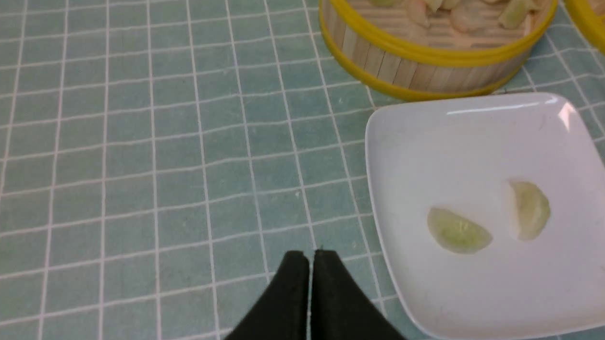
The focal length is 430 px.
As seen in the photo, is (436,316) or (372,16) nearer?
(436,316)

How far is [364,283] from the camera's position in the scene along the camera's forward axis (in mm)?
387

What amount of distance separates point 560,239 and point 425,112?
6.99 inches

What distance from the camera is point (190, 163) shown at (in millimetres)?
437

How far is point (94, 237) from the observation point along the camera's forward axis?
396 millimetres

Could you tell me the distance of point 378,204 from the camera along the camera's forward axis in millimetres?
411

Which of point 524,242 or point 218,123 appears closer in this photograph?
point 524,242

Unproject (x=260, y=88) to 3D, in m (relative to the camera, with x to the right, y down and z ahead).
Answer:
(-0.047, -0.091, 0.485)

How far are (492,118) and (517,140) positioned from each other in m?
0.04

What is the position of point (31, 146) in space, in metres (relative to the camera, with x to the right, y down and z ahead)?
(-0.272, -0.024, 0.438)

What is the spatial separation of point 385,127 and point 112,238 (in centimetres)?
28.5

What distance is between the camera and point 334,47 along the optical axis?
50.1cm

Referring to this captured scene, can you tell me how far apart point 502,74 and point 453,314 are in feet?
0.87

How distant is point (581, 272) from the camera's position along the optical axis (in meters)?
0.40

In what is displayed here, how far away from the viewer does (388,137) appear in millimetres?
450

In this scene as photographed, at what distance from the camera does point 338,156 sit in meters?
0.45

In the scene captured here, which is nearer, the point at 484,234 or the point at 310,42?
the point at 484,234

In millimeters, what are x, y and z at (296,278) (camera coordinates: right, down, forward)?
(-1, 24, 96)

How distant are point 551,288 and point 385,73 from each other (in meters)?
0.26

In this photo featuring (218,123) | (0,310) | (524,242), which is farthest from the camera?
(218,123)

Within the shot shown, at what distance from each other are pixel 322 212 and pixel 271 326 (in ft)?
1.12

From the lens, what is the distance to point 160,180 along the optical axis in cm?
42.7

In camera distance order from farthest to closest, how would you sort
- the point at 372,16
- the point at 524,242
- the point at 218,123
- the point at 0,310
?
the point at 372,16 → the point at 218,123 → the point at 524,242 → the point at 0,310
